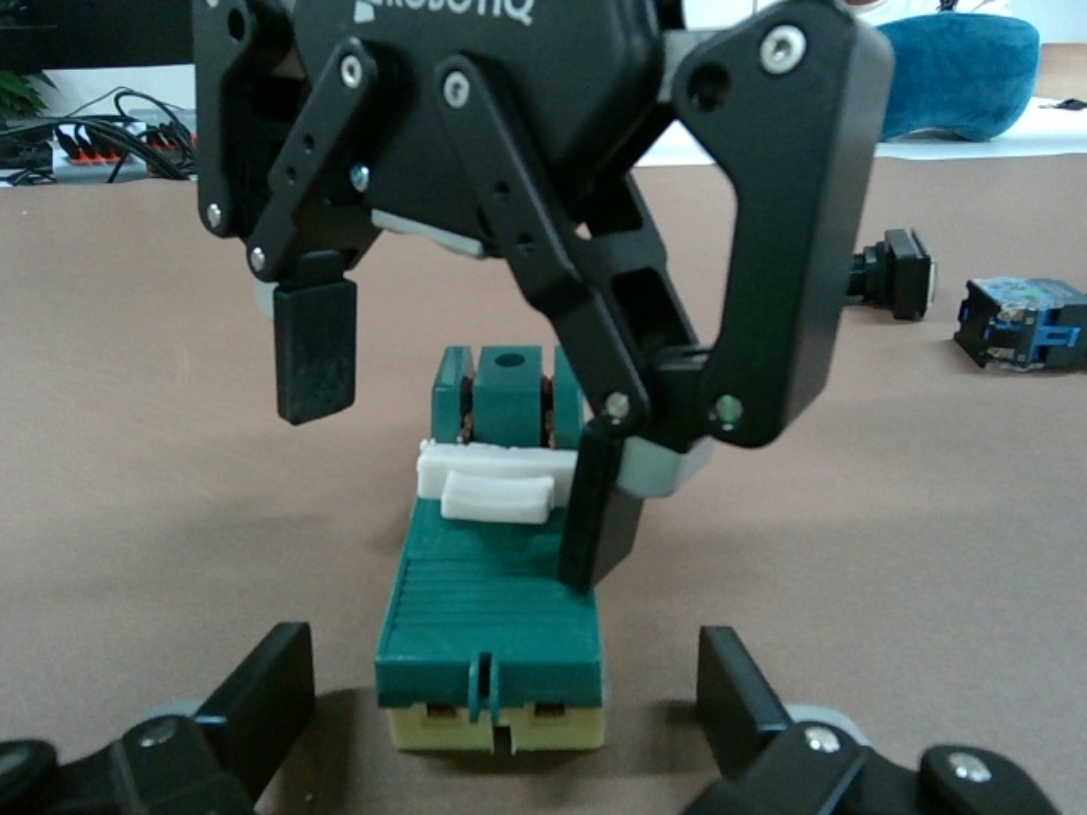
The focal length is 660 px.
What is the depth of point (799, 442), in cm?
23.6
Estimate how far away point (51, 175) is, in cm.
69.6
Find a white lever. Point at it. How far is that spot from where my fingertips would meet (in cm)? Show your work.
Where the fingertips would meet: at (507, 663), depth ≈ 16.4 cm
White lever: at (493, 484), depth ≈ 14.2 cm
Ahead = object depth − fingertip depth = 14.2 − 16.4 = -2.2 cm
Right of the fingertips ≈ -0.2 cm
Down from the fingertips ≈ -4.7 cm
Distance = √(ahead² + right² + down²) = √((-2.2)² + (-0.2)² + (-4.7)²) = 5.2 cm
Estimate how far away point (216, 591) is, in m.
0.177
